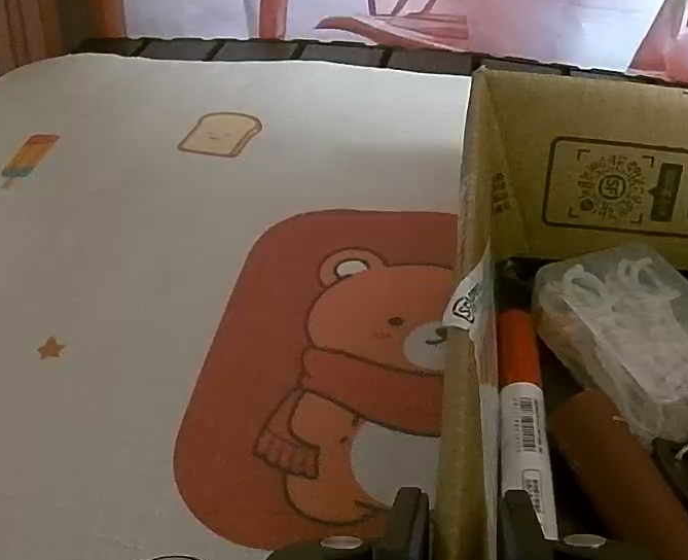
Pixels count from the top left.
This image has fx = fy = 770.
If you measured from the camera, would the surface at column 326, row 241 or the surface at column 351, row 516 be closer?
the surface at column 351, row 516
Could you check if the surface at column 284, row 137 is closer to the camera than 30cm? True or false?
false
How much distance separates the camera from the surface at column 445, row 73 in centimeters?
48.3cm
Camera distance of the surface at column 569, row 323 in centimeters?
25.1cm
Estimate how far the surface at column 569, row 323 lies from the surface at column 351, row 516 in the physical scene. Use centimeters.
9.8cm
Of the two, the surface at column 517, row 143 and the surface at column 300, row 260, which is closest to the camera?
the surface at column 517, row 143
